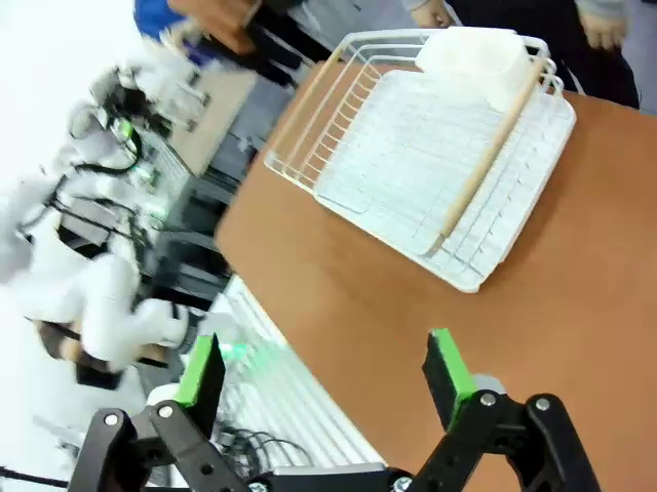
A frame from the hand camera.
Checking the spot at pixel (79, 24) against the spot at pixel (230, 171), the farther from the camera turns out to be the spot at pixel (79, 24).
Depth-wise, the rack @ (431, 165) exceeds the table @ (575, 309) by 22.2cm.
The spot at pixel (522, 96) lies at roughly 34.0cm from the camera.
The offset in depth of the spot at pixel (29, 367) relative to the spot at pixel (265, 355) is 110.0cm.
From the viewpoint of this photo, the spot at pixel (69, 68) is 277.3cm away.
Seen from the camera, the spot at pixel (554, 431) lies at a depth of 8.3cm.
The distance of the rack @ (431, 165) from the table @ (575, 309) is about 32.6cm.
The spot at pixel (522, 96) and the spot at pixel (79, 24) are 411.6cm apart.
